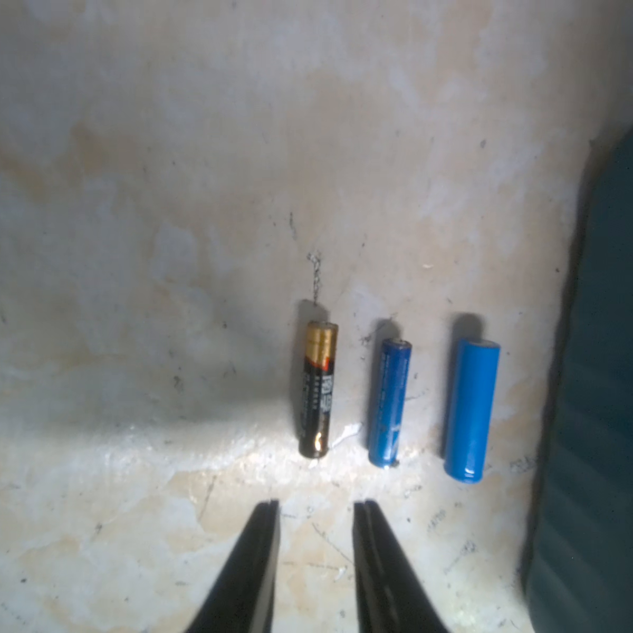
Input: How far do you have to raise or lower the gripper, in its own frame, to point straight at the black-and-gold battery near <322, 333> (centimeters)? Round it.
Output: Up: 3 centimeters
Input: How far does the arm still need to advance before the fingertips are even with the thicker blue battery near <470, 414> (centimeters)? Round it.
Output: 4 centimeters
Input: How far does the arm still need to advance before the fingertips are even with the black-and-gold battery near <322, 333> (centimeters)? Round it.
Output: 4 centimeters
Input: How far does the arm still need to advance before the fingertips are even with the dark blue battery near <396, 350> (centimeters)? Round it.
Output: 4 centimeters
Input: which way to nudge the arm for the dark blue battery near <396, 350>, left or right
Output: Right
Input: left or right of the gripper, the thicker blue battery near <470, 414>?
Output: Right
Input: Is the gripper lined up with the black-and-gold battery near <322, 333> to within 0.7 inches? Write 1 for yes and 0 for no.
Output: 0
